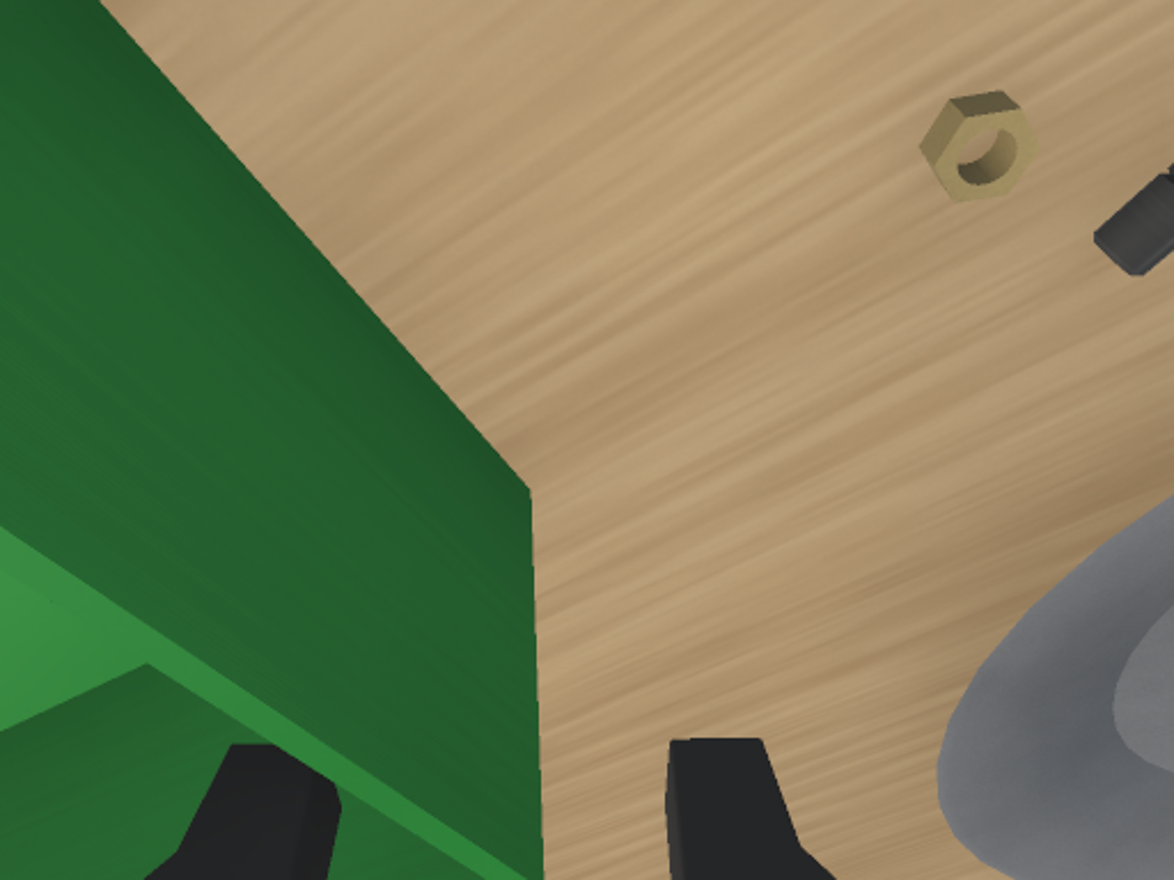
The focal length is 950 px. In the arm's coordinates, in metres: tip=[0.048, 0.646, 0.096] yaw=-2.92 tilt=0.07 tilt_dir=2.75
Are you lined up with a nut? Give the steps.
Nut: pixel (996, 161)
Going straight down, the gripper lands at: (500, 379)
Offset right in the image ≈ 0.073 m
Offset up in the image ≈ 0.038 m
Image right, in the arm's axes = (cos(yaw), sin(yaw)) = (cos(-2.92), sin(-2.92)) = (-0.976, -0.220)
Image up, in the arm's axes = (-sin(yaw), cos(yaw)) = (0.220, -0.976)
Move = offset right * image right + offset up * image up = 0.073 * (-0.976, -0.220) + 0.038 * (0.220, -0.976) = (-0.063, -0.053) m
Target = tip + move = (0.048, 0.646) + (-0.063, -0.053) = (-0.015, 0.593) m
Distance to move = sqrt((-0.063)^2 + (-0.053)^2) = 0.082 m
Lined up (within 0.02 m)? 0.082 >= 0.02, so no
